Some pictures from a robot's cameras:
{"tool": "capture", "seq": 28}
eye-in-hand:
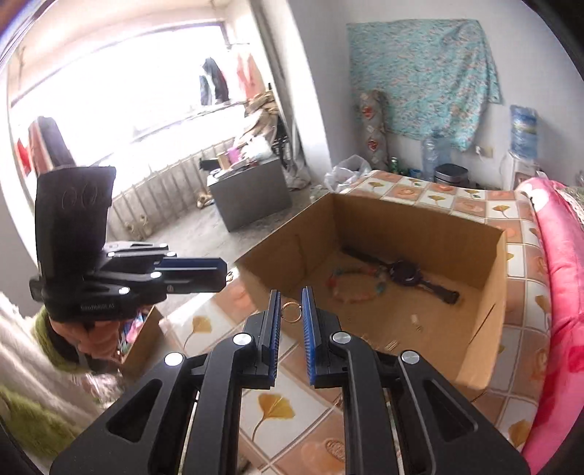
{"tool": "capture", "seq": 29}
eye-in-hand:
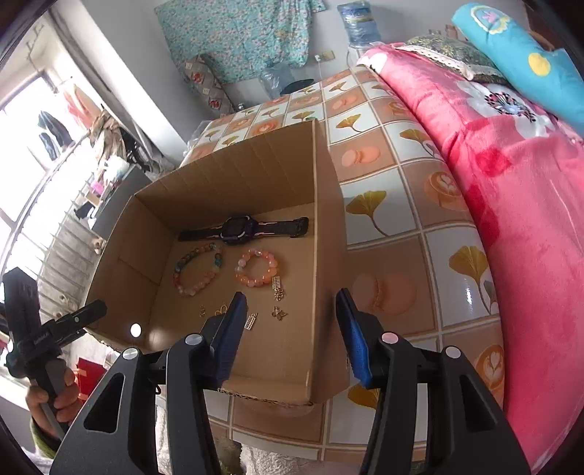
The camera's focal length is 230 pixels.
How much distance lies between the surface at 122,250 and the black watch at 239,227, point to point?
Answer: They're about 18.0 cm apart.
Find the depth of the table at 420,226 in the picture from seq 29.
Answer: About 19.6 cm.
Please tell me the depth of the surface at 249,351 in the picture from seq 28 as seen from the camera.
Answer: Looks like 7.3 cm.
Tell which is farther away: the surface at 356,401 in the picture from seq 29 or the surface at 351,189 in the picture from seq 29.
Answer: The surface at 351,189 in the picture from seq 29 is farther.
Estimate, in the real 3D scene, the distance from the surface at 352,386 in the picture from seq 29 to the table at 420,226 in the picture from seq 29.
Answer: Just about 16.2 cm.
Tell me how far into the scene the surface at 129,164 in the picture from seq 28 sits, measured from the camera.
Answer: About 179.4 cm.
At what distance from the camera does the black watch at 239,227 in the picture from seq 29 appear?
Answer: Maybe 28.7 cm.
